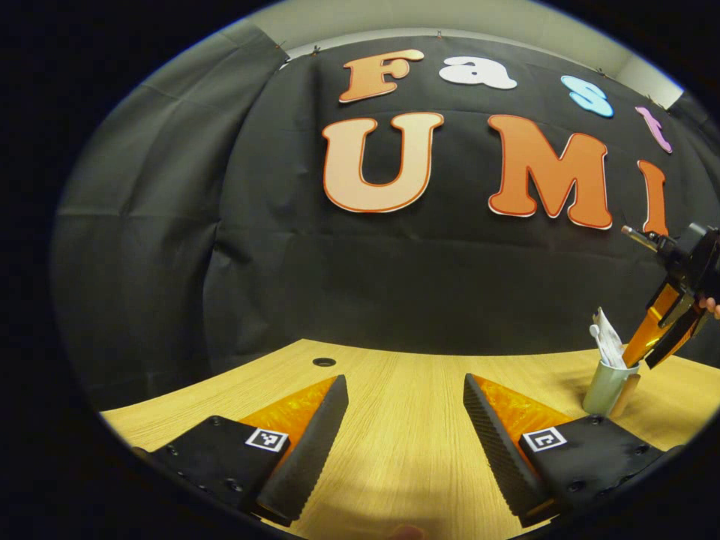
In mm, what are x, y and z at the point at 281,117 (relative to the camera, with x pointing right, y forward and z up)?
(-278, 589, 539)

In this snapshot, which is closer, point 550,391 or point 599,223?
point 550,391

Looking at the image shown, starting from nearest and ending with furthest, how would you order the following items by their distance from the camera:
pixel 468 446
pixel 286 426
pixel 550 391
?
pixel 286 426, pixel 468 446, pixel 550 391

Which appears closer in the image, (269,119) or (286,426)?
(286,426)

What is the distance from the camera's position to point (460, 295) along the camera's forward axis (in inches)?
20.83

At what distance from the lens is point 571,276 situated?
421 millimetres

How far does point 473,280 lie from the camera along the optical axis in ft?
1.680

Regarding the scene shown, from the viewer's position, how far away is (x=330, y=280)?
634mm

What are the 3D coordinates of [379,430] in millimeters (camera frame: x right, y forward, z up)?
(13, 262, -251)

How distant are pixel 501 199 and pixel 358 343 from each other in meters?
0.558

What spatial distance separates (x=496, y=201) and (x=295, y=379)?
61.0 centimetres

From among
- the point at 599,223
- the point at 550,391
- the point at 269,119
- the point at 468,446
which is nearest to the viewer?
the point at 468,446

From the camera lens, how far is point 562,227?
1.356 ft

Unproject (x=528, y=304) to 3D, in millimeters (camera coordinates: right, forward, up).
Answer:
(404, 473, -94)

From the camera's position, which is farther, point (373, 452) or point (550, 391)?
point (550, 391)

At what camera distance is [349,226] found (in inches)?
23.35

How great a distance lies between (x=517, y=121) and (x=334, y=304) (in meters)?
0.741

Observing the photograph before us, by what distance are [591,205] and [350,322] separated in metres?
0.736

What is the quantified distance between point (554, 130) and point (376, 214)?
1.819 ft

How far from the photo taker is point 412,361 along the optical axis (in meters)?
0.538

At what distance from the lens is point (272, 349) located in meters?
0.619

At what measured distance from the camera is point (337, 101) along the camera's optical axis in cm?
56.8

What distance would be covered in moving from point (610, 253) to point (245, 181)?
3.275ft
